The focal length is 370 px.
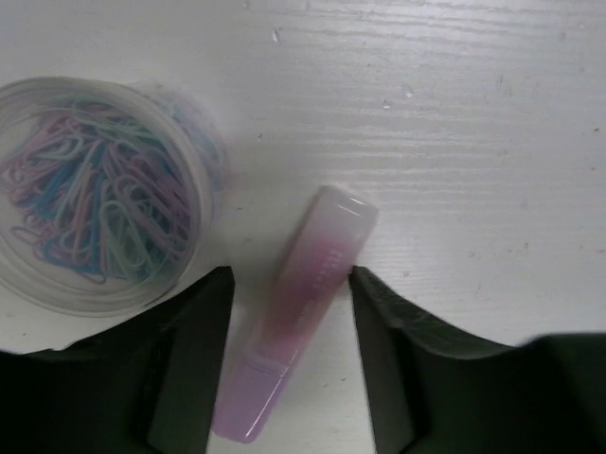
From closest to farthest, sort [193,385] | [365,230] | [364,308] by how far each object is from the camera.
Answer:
[193,385] → [364,308] → [365,230]

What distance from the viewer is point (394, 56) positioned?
0.13 meters

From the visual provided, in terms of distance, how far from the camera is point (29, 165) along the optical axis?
3.23 inches

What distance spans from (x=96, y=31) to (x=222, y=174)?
0.196ft

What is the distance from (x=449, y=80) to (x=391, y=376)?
10.3 cm

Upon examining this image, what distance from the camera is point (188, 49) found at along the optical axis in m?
0.12

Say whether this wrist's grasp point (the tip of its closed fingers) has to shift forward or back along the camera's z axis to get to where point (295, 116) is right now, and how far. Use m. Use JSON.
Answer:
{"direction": "back", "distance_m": 0.019}

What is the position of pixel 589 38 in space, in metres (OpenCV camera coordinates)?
(0.098, -0.067, 0.128)

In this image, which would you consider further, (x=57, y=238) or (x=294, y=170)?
(x=294, y=170)

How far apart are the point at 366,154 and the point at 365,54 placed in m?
0.03

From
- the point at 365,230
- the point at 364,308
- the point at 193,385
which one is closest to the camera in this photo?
the point at 193,385

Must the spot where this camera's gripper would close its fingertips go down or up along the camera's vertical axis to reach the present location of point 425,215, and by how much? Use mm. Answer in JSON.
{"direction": "up", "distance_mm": 23}

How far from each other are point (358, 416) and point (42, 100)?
0.570ft

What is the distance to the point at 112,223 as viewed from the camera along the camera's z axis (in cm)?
8.8

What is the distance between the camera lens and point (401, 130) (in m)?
0.13

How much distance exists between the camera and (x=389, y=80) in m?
0.13

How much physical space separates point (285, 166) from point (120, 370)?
0.09 m

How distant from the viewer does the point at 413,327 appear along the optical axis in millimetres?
83

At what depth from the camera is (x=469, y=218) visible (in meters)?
0.15

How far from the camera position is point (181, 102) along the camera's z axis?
0.415 feet

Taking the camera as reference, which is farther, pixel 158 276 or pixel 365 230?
pixel 365 230

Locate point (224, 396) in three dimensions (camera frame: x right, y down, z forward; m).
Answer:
(-0.036, 0.073, 0.163)

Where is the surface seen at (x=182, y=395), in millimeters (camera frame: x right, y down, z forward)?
(-31, 41, 91)

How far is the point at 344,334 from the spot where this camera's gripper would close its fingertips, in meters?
0.04

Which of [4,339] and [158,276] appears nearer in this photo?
[158,276]

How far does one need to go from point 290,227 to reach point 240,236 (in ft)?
0.06

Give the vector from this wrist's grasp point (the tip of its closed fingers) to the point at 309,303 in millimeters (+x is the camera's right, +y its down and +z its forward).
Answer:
(7, 13, 4)
